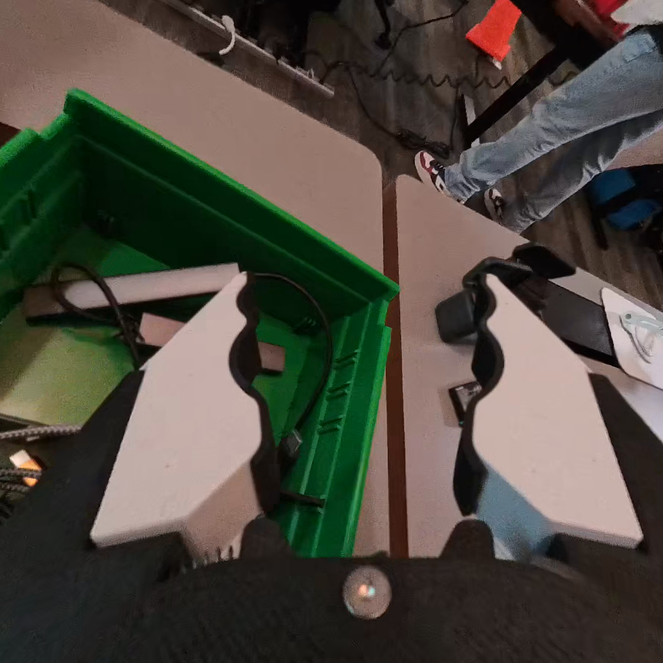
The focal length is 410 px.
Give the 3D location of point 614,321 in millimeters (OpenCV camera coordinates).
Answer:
(507, -20, 678)

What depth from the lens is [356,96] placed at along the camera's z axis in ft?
5.561

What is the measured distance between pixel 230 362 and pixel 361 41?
7.350 ft

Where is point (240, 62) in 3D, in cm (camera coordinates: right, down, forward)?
(-30.9, -95.3, 140.6)

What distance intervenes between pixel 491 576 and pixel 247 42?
5.667ft

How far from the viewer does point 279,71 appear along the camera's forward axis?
1493 millimetres

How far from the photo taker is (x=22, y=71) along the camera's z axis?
30.1 centimetres

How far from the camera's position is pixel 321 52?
1.658 m

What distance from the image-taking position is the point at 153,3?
1293 mm

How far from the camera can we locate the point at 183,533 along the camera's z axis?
0.065 metres

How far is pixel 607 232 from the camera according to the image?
2726 mm

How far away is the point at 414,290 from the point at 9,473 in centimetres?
35.6

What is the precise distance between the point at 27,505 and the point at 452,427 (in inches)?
15.22

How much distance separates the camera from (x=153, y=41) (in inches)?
14.40

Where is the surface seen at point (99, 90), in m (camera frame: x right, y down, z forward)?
(-0.180, -0.191, 0.326)

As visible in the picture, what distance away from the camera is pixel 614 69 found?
1.161m
